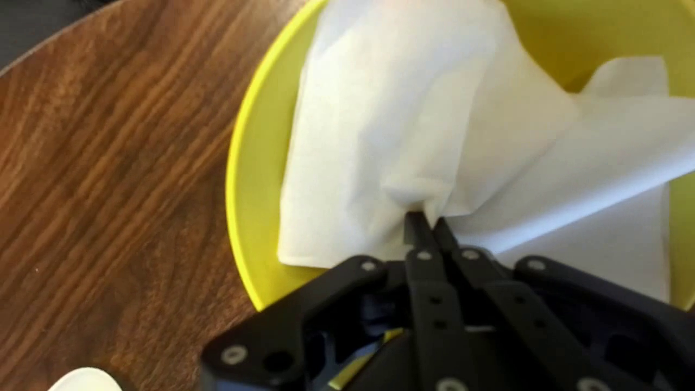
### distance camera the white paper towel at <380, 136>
15.5 cm or so.

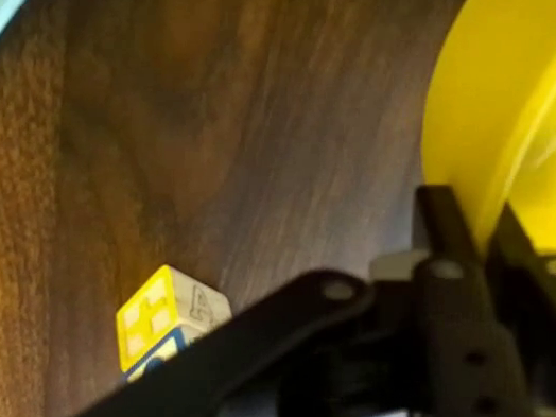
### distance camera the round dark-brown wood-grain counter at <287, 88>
25.4 cm or so.

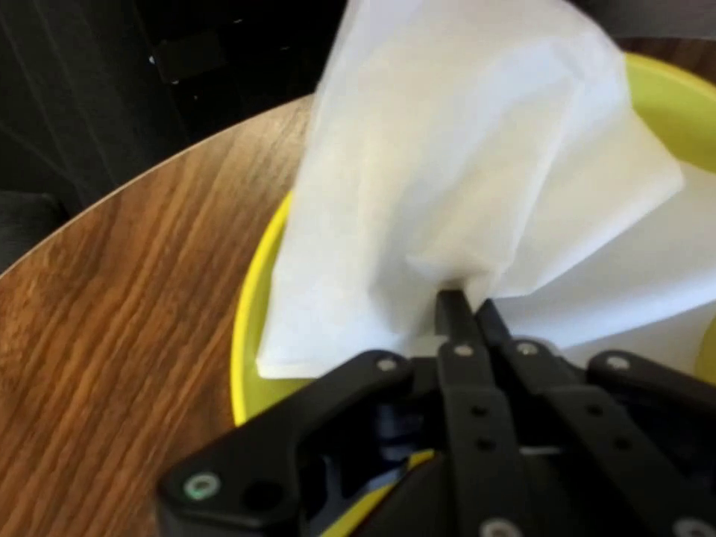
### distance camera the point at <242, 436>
9.7 cm or so.

